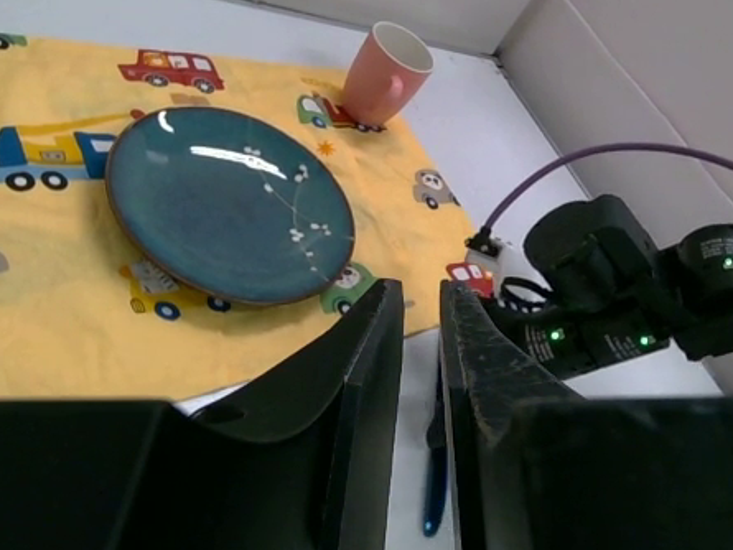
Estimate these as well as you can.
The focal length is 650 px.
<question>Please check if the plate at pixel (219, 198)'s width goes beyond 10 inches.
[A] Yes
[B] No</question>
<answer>B</answer>
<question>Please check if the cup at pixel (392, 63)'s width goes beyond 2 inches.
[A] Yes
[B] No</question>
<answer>A</answer>
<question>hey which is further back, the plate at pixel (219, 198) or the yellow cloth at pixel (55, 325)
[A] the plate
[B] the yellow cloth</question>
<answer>A</answer>
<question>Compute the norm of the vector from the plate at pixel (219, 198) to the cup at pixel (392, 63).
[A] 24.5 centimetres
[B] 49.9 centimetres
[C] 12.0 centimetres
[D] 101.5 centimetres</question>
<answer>A</answer>
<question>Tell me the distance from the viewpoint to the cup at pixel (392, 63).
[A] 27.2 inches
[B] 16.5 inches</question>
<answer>A</answer>
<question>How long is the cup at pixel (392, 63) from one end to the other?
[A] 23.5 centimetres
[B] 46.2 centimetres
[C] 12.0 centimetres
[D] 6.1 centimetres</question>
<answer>C</answer>
